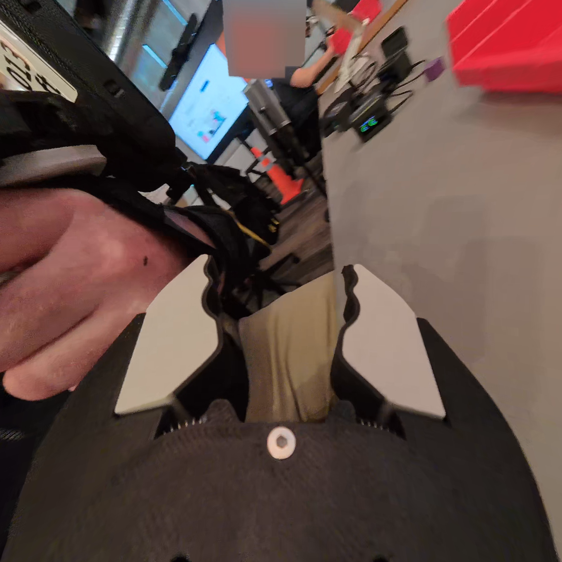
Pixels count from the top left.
What's the camera's distance to the spot at pixel <42, 318>?
Options: 57 mm | 136 mm | 88 mm
Answer: 88 mm
Range to the spot at pixel <45, 25>?
Options: 42 mm | 88 mm
Answer: 88 mm
the depth at the grey table at <456, 228>?
Options: 233 mm | 744 mm | 416 mm
Answer: 233 mm
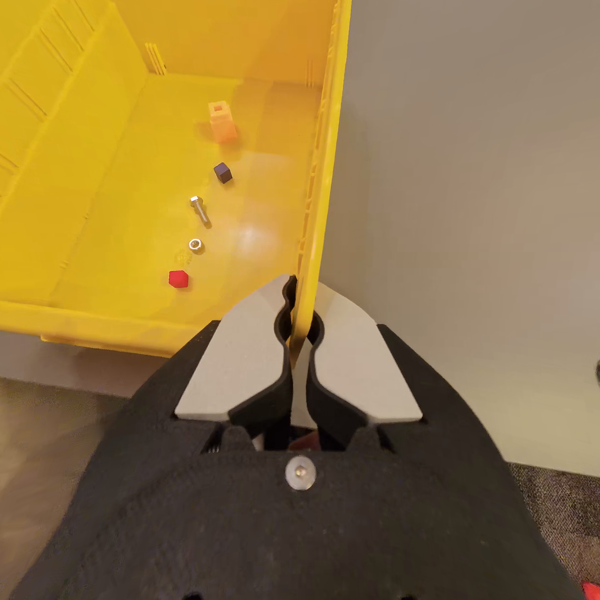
What's the camera's distance to the yellow drawer at <81, 194>?
Options: 205 mm | 98 mm
Answer: 205 mm
Range to the spot at pixel <580, 322>?
Options: 186 mm | 387 mm | 805 mm
Answer: 186 mm
the depth at the spot at pixel <555, 429>?
Options: 345 mm | 80 mm | 166 mm | 718 mm
Answer: 166 mm
